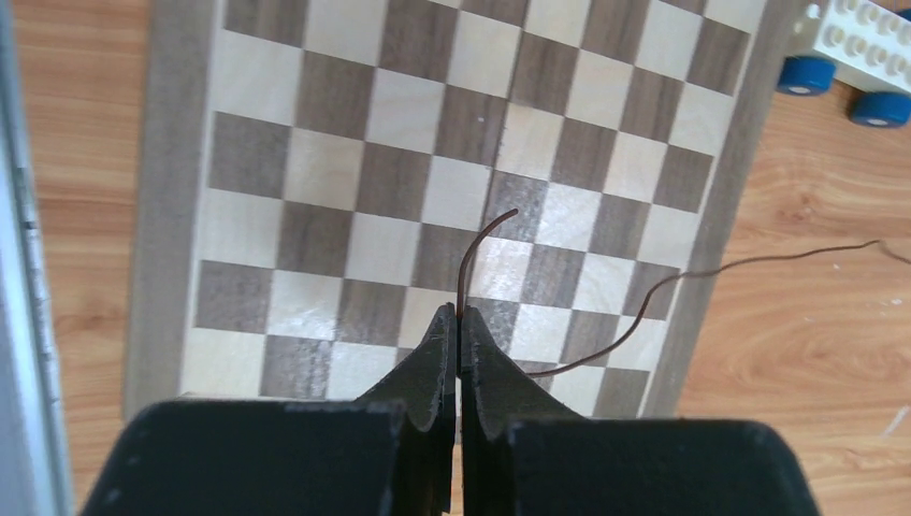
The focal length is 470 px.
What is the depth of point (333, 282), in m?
0.211
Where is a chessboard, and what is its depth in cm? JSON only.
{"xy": [362, 123], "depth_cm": 19.8}
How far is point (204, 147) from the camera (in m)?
0.186
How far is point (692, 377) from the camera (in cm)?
30.7
